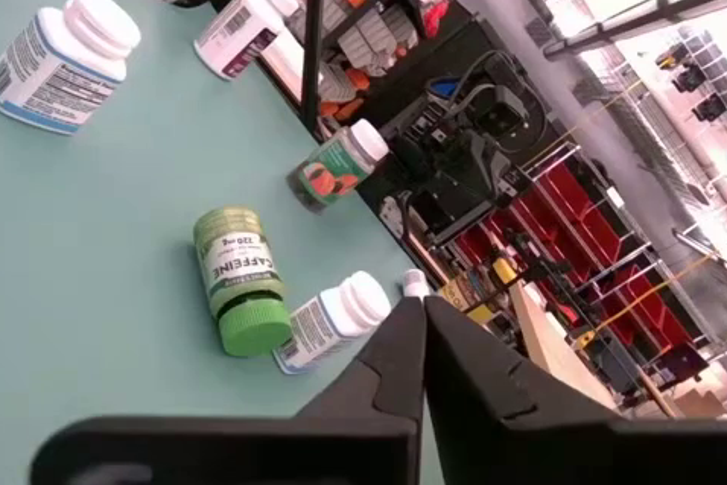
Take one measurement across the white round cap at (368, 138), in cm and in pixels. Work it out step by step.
Physical span ≈ 5.1 cm
Edges: (356, 122), (383, 157)
Span in the image = √((383 - 356)² + (157 - 122)²) = 44 px
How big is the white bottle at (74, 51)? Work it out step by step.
Physical span ≈ 8.9 cm
Edges: (18, 118), (115, 5)
Span in the image = √((115 - 18)² + (118 - 5)²) = 149 px
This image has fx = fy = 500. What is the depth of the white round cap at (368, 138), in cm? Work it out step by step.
Distance from the camera = focal length · physical span / span in the image = 500 · 5.1 / 44 = 58.0 cm
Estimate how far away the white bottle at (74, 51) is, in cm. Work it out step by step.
Distance from the camera = focal length · physical span / span in the image = 500 · 8.9 / 149 = 29.9 cm
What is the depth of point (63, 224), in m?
0.275
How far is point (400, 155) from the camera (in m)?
0.730
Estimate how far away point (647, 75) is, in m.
3.756
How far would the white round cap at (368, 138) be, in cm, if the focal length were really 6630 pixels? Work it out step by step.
Distance from the camera = focal length · physical span / span in the image = 6630 · 5.1 / 44 = 768.5 cm
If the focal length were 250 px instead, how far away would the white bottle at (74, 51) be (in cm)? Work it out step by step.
Distance from the camera = focal length · physical span / span in the image = 250 · 8.9 / 149 = 14.9 cm
